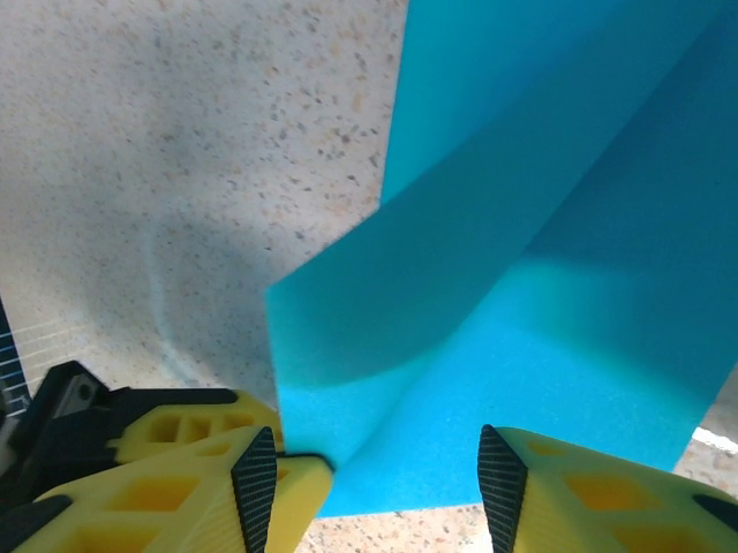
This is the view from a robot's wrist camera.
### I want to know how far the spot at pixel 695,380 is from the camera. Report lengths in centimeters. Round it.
9 centimeters.

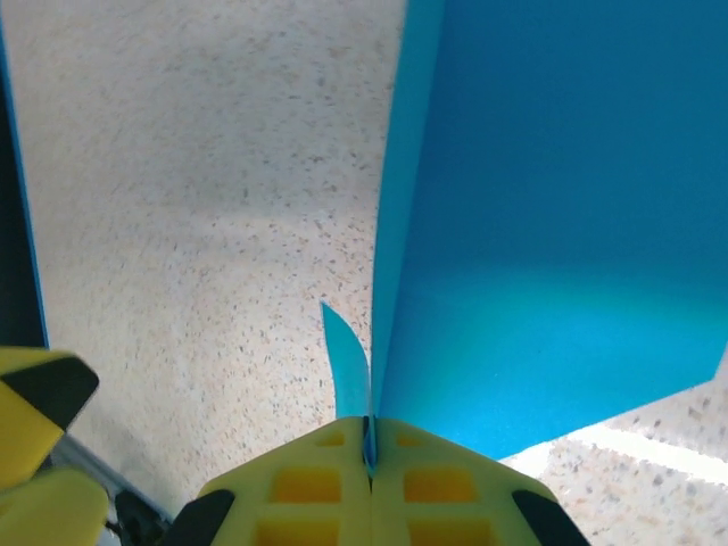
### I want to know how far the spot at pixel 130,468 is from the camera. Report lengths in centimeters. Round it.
45 centimeters.

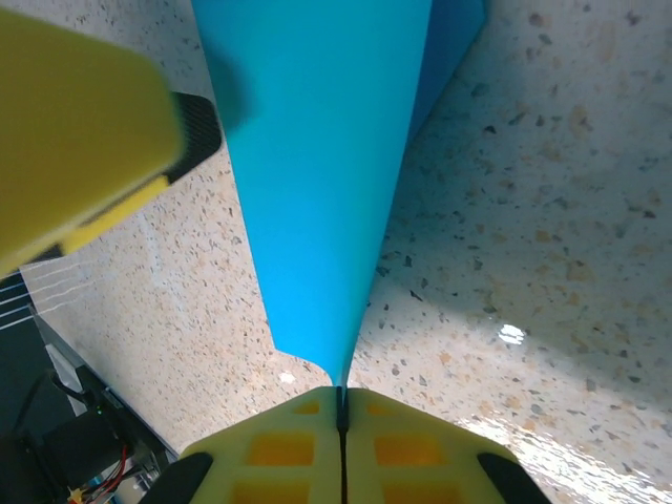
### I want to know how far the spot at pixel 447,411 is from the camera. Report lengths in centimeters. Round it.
12 centimeters.

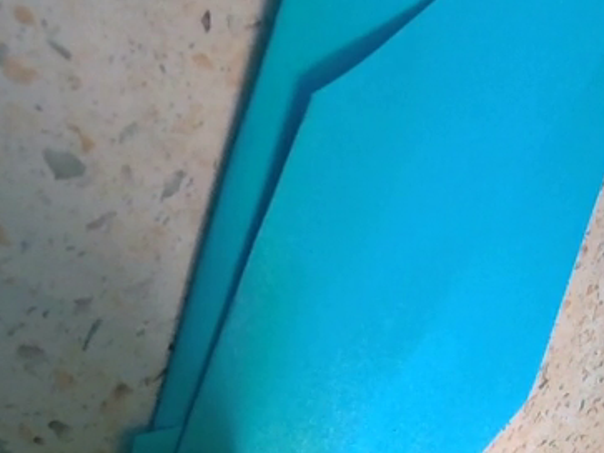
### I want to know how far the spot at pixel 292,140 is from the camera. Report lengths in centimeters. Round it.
8 centimeters.

